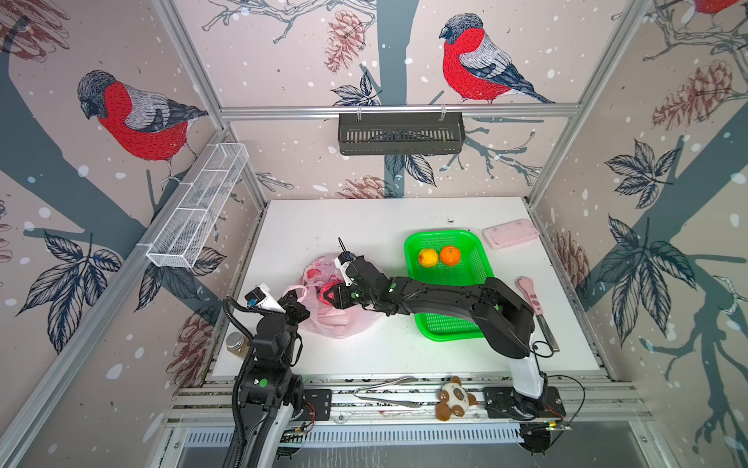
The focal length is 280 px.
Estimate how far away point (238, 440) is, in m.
0.50
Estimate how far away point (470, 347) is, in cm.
84.7
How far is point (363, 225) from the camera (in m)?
1.18
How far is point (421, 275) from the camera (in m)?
1.00
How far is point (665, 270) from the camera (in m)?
0.67
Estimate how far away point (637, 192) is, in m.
0.74
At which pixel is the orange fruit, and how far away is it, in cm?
(450, 255), 98.7 cm
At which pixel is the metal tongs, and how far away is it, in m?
(406, 380), 0.782 m
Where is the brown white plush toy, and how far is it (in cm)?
(455, 399), 72.5 cm
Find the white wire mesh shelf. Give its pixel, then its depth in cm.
(179, 238), 72.2 cm
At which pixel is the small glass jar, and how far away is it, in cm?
(237, 340), 75.0 cm
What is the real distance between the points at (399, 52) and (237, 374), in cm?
94.4
